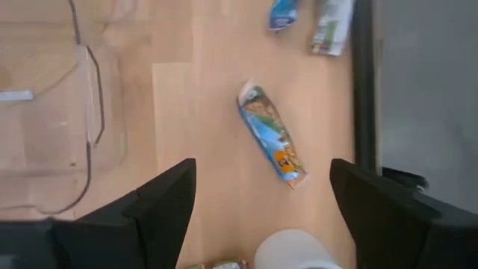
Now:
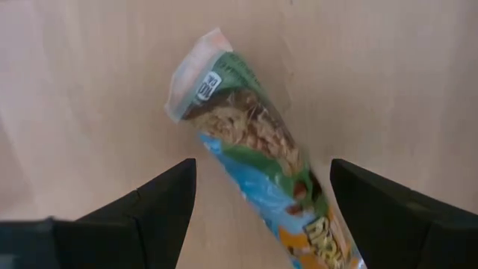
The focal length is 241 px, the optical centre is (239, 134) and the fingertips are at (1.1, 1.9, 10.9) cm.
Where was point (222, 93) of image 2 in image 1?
[256, 97]
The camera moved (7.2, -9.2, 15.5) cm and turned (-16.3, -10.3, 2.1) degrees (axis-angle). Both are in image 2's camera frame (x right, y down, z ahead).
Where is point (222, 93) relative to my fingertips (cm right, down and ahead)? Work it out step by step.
In image 1: (256, 97)
Lens distortion: small
Without the rotation = (256, 97) rotated by (16.3, 10.3, -2.1) degrees = (302, 17)
Disparity in x = 302 - 222 = 80 px
Pixels from centre = 302 - 239 = 63 px
Depth = (focal length * move right - pixels from centre * move ahead) / disparity = (241 * 7.2 - 63 * 15.5) / 80 = (1735.2 - 976.5) / 80 = 758.7 / 80 = 9.5 cm
Right of the camera = (x - centre x) * depth / focal length = (222 - 239) * 9.5 / 241 = -0.7 cm
Down from the camera = (y - centre y) * depth / focal length = (93 - 134) * 9.5 / 241 = -1.6 cm
Offset = (right, down, depth) - fingertips = (-0.7, -1.6, 9.5) - (1.1, 1.9, 10.9) = (-1.8, -3.5, -1.4) cm
Between the fingers? no
